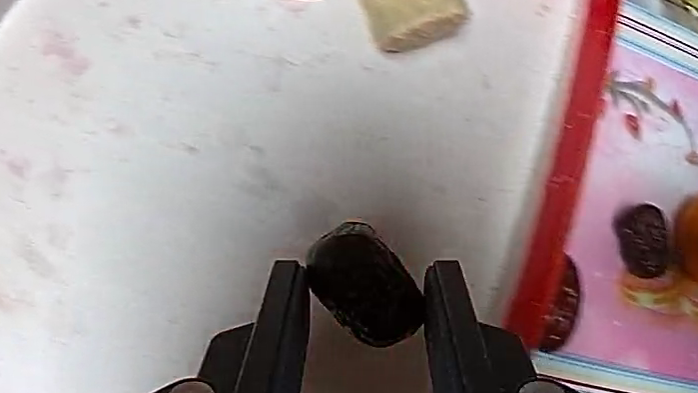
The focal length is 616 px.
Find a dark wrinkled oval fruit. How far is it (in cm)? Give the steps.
Position in the image: (366, 285)
Endpoints: (333, 318), (398, 258)
Apparent span = √((398 - 333)² + (318 - 258)²) = 88 px
Physical span ≈ 1.8 cm
Distance = focal length × physical span / apparent span = 616 × 1.8 / 88 = 12.6 cm
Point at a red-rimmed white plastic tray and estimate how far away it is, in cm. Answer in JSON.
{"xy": [583, 104], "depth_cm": 19.7}
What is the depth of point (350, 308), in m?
0.120
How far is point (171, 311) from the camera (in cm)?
16.7
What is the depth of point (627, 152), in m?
0.220
